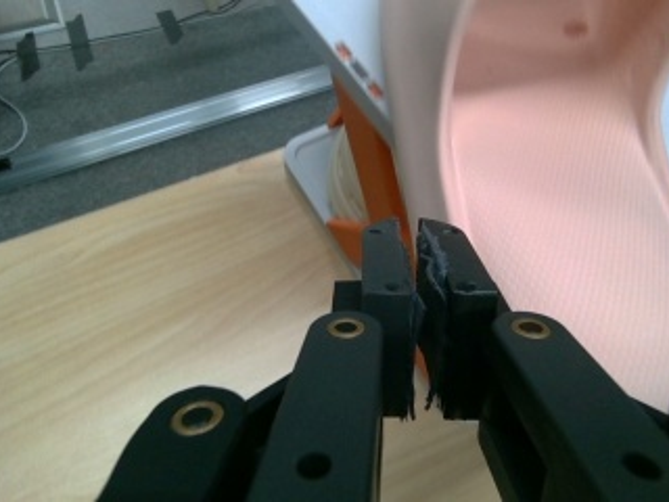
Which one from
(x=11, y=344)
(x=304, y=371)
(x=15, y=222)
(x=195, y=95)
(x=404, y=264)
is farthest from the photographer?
(x=195, y=95)

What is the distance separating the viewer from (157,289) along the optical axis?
0.332 meters

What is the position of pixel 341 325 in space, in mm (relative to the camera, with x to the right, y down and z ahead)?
(1, 12, 75)

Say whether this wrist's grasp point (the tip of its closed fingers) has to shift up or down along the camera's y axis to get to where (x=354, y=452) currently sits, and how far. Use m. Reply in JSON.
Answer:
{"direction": "down", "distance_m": 0.020}

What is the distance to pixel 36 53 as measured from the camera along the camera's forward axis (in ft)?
4.359

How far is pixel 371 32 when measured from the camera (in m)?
0.205

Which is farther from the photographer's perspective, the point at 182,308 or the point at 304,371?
the point at 182,308

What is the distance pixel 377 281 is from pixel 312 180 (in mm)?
292

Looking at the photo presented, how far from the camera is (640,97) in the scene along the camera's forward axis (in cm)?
18.8

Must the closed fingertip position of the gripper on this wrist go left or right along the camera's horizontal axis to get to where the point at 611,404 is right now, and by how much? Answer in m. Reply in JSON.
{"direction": "right", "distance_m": 0.018}

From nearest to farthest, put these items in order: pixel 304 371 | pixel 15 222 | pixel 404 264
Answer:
pixel 304 371, pixel 404 264, pixel 15 222

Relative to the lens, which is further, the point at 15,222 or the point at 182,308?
the point at 15,222

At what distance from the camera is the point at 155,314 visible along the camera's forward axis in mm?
324

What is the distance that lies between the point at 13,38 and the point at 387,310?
168.5 cm

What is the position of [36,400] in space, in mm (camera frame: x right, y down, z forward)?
(-188, 95, 298)

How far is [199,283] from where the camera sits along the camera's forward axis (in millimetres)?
335

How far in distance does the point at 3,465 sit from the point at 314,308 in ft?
0.680

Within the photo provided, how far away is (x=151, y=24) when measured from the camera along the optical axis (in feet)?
4.586

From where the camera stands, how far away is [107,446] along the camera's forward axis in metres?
0.287

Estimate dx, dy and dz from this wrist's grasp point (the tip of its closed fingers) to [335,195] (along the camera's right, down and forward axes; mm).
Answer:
(-16, -43, 226)

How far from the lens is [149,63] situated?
4.347 feet

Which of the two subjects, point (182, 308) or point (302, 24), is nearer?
point (302, 24)

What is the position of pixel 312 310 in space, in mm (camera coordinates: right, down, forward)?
(-15, 43, 328)

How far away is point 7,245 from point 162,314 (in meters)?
0.129

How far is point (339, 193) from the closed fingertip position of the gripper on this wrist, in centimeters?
22.5

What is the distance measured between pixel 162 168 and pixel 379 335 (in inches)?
47.49

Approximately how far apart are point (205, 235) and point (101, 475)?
0.556 feet
